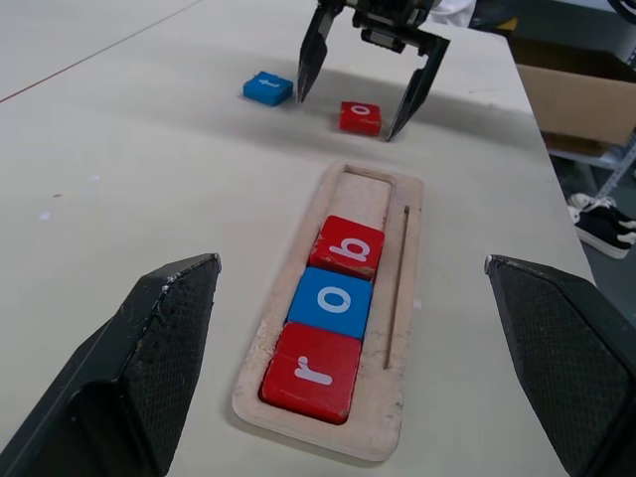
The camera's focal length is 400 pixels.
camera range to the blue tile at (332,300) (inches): 6.6
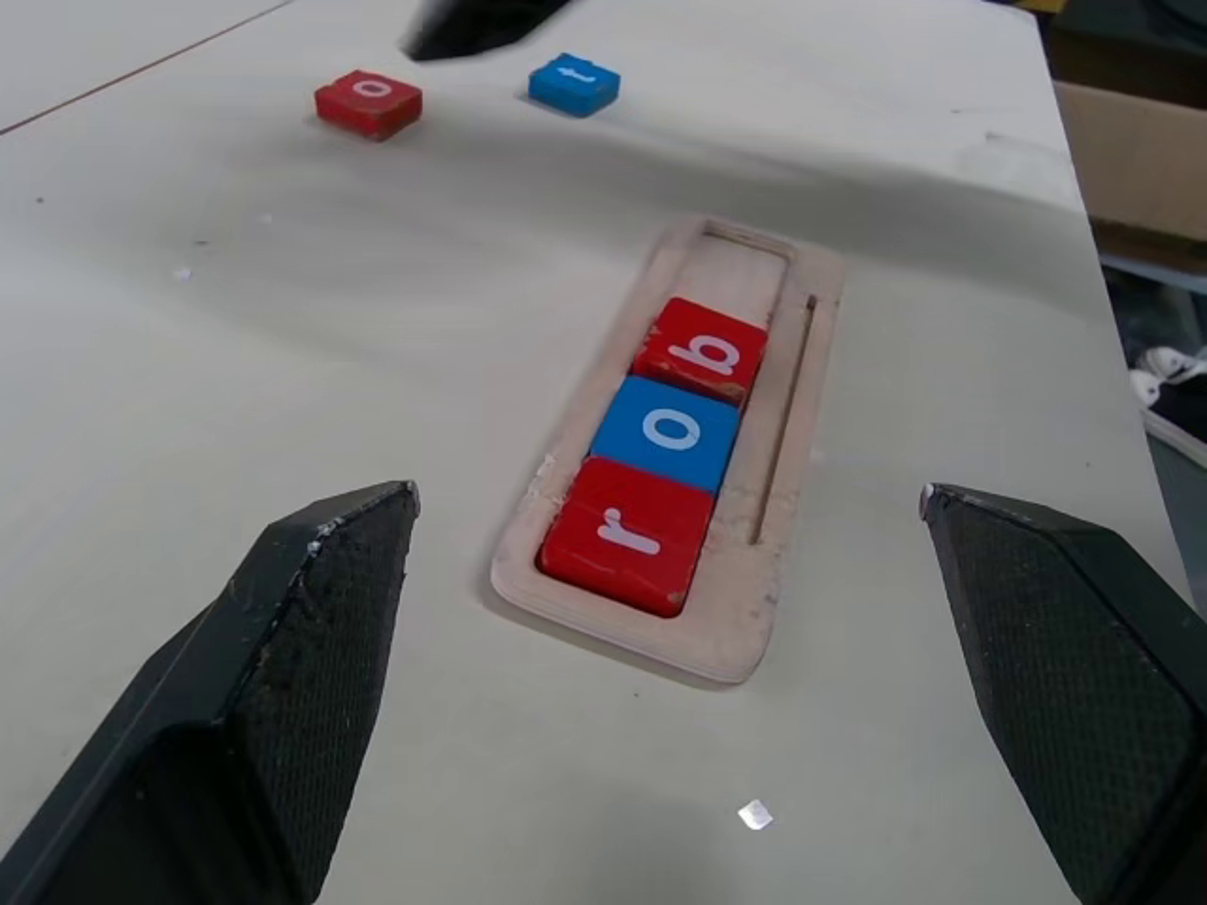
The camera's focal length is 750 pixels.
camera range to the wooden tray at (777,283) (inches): 9.7
